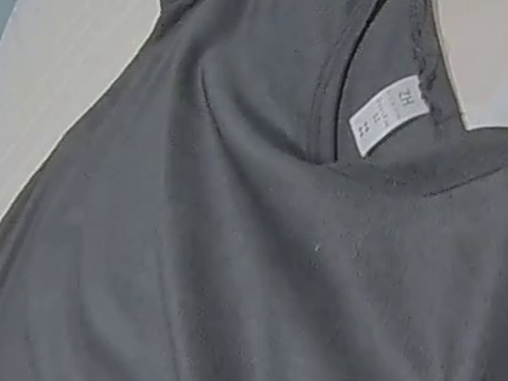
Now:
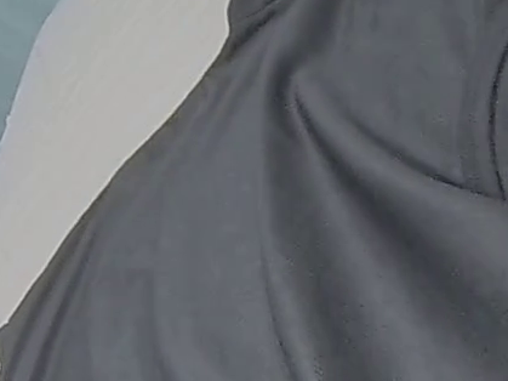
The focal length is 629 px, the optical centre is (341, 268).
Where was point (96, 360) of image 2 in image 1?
[31, 304]
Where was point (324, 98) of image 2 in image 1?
[220, 77]
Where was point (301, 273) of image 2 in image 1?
[183, 225]
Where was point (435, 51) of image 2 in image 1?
[306, 38]
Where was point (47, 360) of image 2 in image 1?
out of view
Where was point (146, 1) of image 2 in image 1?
out of view
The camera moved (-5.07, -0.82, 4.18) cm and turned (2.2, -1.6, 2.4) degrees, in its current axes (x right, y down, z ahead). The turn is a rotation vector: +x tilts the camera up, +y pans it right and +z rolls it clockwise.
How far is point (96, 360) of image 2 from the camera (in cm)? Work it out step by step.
Match in image 1: (31, 304)
Lens distortion: too large to triangulate
Depth by eye: about 38.4 cm
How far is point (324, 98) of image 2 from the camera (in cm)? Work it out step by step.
Match in image 1: (220, 77)
Lens distortion: too large to triangulate
Depth by eye: about 29.3 cm
